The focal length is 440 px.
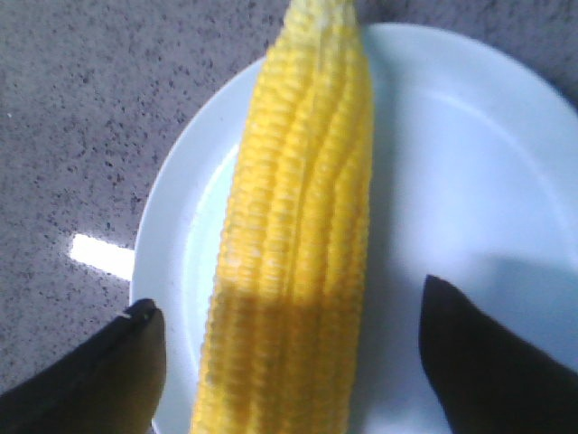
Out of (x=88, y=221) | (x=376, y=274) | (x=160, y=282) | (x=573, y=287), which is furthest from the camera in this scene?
(x=88, y=221)

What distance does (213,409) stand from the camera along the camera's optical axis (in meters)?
0.133

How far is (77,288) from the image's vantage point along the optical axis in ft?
0.815

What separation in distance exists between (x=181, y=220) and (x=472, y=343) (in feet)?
0.472

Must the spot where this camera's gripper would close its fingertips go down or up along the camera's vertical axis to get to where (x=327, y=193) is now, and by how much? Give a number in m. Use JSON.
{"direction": "up", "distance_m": 0.036}

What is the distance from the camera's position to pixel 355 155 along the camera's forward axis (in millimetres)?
133

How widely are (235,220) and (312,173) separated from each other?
0.029 metres

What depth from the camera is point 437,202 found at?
15.3 centimetres

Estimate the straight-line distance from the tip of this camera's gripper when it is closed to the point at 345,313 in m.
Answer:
0.022

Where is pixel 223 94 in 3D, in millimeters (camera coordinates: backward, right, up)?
(-187, -26, 47)

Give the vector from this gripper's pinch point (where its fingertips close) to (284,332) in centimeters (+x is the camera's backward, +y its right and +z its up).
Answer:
(-1.2, -0.3, -0.4)

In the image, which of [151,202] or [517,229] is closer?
[517,229]

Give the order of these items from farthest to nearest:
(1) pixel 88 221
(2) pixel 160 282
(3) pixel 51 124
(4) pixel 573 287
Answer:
(3) pixel 51 124
(1) pixel 88 221
(2) pixel 160 282
(4) pixel 573 287

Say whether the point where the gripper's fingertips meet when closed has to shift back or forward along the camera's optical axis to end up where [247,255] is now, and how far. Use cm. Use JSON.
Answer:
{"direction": "forward", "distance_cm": 1.9}

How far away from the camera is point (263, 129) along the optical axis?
0.138 metres

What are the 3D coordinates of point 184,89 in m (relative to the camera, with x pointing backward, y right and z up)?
(-0.230, -0.052, 0.060)

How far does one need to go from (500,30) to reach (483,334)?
0.109 m

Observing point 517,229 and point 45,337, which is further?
point 45,337

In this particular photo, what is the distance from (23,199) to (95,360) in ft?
0.813

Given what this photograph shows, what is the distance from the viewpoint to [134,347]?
0.315 feet

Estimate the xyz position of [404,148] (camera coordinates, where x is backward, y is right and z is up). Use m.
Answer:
(-0.161, 0.043, 0.021)

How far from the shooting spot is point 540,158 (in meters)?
0.129

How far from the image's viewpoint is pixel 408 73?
0.156 metres

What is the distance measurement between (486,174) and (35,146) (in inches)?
10.73

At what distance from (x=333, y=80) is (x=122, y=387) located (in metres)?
0.097

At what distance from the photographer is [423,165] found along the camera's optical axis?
0.515 feet

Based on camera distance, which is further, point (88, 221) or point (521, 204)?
point (88, 221)
